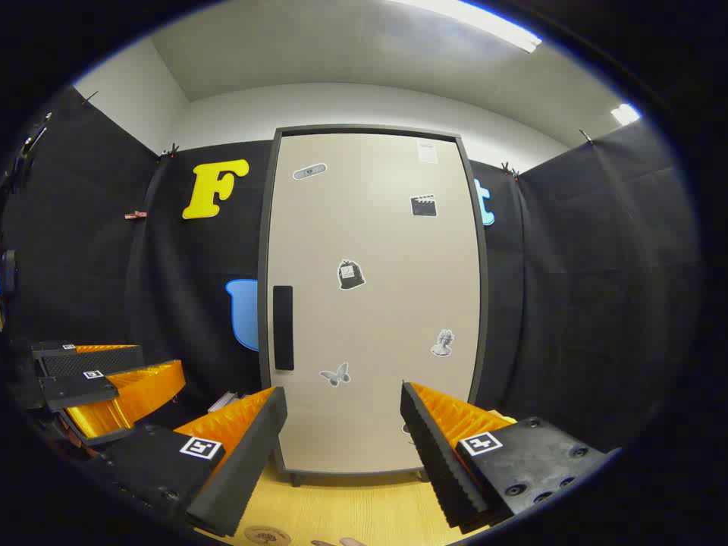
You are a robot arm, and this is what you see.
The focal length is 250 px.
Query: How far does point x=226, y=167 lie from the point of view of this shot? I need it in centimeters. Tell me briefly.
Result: The camera is separated from point x=226, y=167 by 86.6 cm.
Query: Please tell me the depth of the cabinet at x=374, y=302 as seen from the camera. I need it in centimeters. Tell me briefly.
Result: Seen from the camera, the cabinet at x=374, y=302 lies at a depth of 37.3 cm.
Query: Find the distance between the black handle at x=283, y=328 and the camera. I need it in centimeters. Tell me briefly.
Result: In this image, the depth of the black handle at x=283, y=328 is roughly 35.8 cm.
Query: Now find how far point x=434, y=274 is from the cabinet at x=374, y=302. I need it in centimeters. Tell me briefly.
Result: A straight line from the cabinet at x=374, y=302 to point x=434, y=274 would be 10.9 cm long.
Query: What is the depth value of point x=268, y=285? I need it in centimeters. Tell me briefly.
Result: Point x=268, y=285 sits 37.1 cm from the camera.
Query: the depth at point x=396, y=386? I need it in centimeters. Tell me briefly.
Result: Measured from the camera, point x=396, y=386 is 36.0 cm away.
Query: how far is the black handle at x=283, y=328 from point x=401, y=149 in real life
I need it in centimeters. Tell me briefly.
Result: The black handle at x=283, y=328 lies at a distance from point x=401, y=149 of about 42.7 cm.
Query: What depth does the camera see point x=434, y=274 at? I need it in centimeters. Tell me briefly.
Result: The z-distance from the camera to point x=434, y=274 is 38.1 cm.
